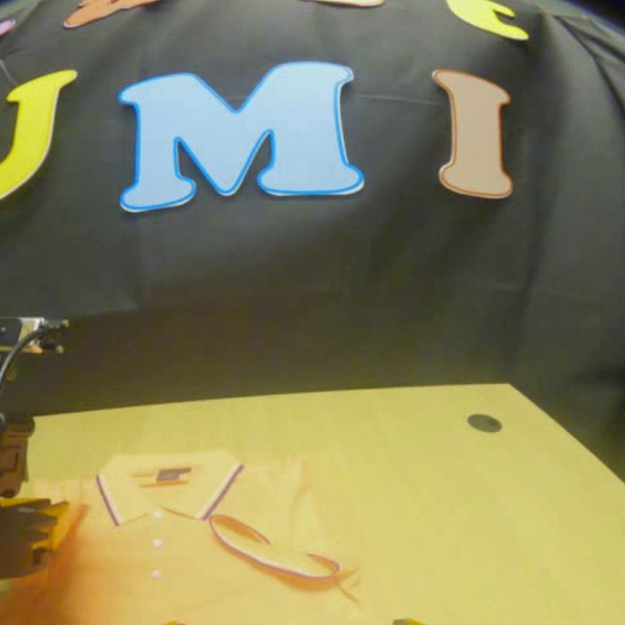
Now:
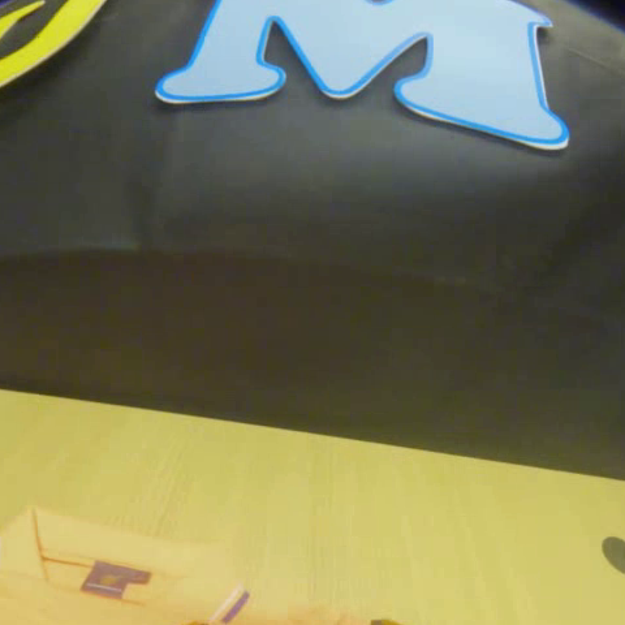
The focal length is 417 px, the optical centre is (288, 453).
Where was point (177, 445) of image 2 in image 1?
[189, 415]
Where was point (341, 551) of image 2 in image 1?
[293, 442]
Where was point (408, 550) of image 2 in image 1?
[331, 436]
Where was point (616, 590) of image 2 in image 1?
[480, 438]
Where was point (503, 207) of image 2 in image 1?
[336, 238]
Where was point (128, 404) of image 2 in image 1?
[149, 403]
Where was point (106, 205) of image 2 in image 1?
[112, 285]
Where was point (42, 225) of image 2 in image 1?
[72, 301]
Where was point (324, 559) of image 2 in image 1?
[285, 446]
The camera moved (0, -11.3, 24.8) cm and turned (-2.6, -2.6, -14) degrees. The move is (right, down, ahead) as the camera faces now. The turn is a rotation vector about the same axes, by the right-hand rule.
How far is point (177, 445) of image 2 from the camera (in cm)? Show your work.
Same point in image 1: (189, 415)
Lens distortion: too large to triangulate
Estimated depth ≈ 35.1 cm
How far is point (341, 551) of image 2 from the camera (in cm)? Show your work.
Same point in image 1: (293, 442)
Lens distortion: too large to triangulate
Estimated depth ≈ 28.3 cm
